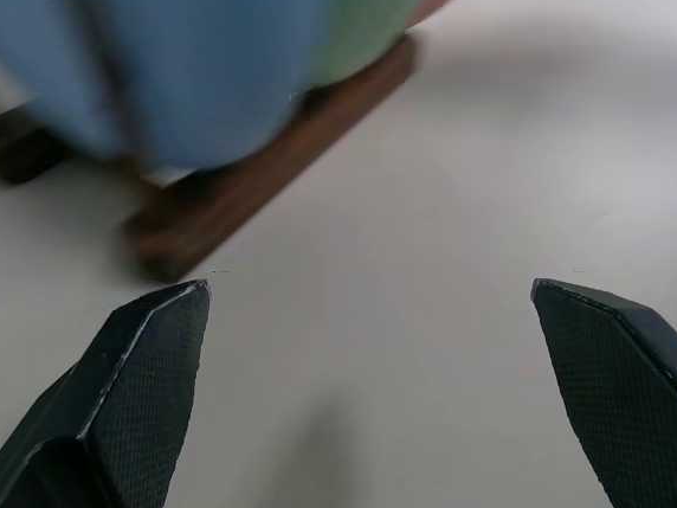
* **point 110,342 or point 333,159 in front:** Point 110,342
* **depth at point 645,490:** 0.067 metres
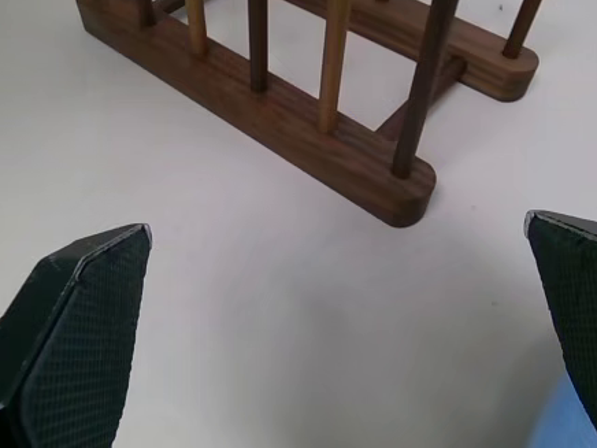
* **point 494,363 or point 96,288 in front:** Point 96,288
* **depth at point 475,385:** 0.179 metres
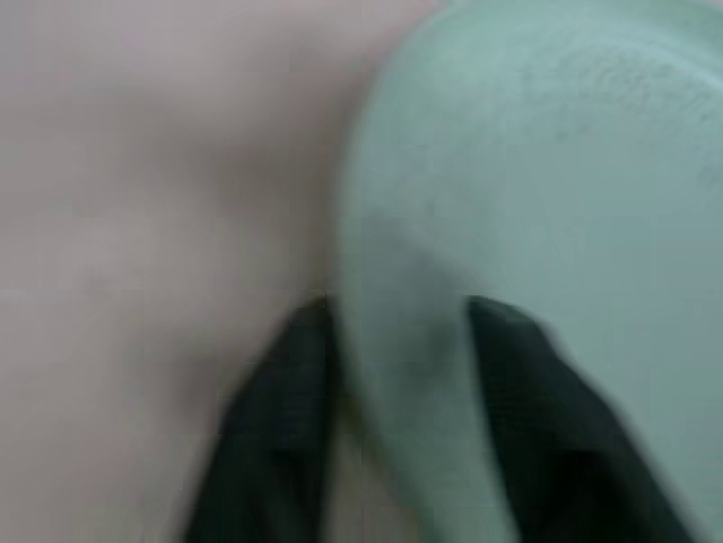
* **point 403,232 or point 545,177 in front:** Point 403,232
* **depth at point 514,102:** 0.134 metres
